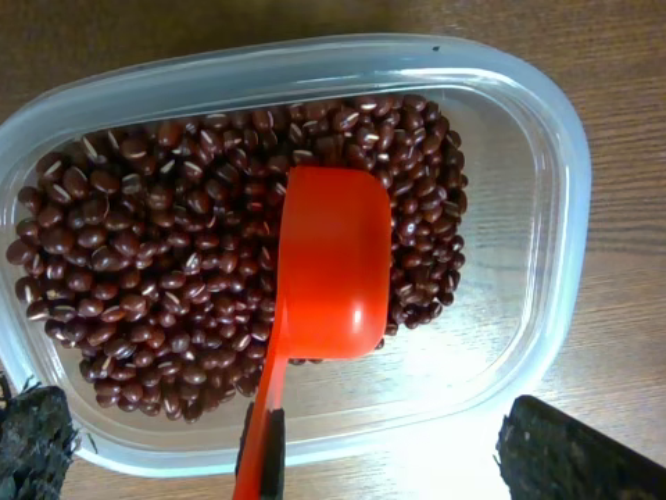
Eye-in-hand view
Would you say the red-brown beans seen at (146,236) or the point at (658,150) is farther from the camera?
the point at (658,150)

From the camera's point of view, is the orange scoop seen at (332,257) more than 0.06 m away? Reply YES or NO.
YES

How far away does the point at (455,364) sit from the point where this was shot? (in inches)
about 9.2 in

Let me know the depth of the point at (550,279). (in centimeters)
about 13.3 cm

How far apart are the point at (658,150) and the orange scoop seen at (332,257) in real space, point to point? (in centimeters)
about 16.8 cm

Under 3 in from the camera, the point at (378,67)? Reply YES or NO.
NO

